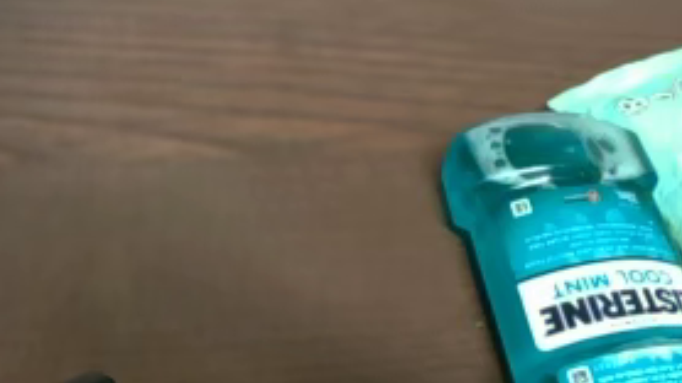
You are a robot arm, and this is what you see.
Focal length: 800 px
From where the picture was taken, the point at column 342, row 342 is about 25.7 cm away.
The point at column 477, row 165 sits 26.8 cm from the camera.
In this image, the depth of the point at column 285, row 354 is roughly 25.3 cm.
Between the point at column 477, row 165 and the point at column 415, row 99, the distance is 7.6 cm.
